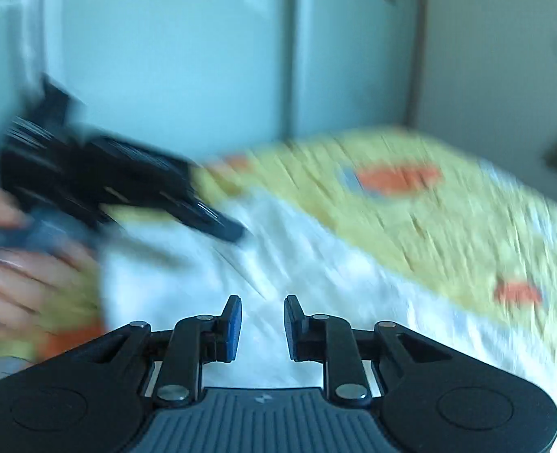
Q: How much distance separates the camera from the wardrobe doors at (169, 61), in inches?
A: 27.1 in
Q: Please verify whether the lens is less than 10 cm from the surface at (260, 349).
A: no
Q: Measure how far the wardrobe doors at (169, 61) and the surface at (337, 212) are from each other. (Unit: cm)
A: 63.6 cm
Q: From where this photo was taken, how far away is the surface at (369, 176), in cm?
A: 46.9 cm
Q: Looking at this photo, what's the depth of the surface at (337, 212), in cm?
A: 37.4 cm
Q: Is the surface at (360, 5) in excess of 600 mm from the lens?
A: yes
